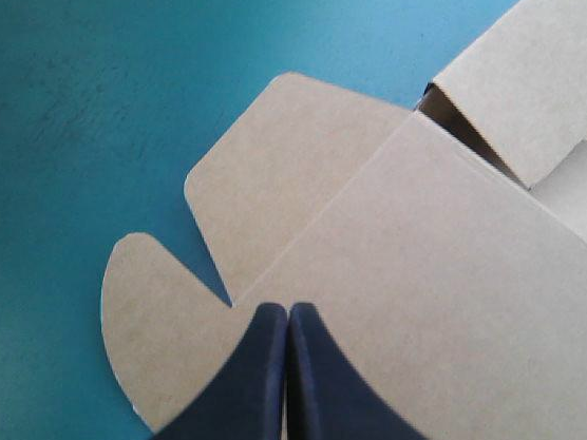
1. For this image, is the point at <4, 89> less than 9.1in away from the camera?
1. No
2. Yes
1. No
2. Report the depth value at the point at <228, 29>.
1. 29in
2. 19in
2. 19in
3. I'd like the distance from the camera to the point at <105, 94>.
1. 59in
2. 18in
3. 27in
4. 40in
2. 18in
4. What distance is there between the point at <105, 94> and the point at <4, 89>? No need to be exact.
4in
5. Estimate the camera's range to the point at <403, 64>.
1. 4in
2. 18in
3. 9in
2. 18in
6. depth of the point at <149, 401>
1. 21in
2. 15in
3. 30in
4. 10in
2. 15in
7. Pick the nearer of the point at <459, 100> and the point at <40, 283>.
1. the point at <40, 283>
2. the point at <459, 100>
2. the point at <459, 100>
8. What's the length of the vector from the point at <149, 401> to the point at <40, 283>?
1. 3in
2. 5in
2. 5in
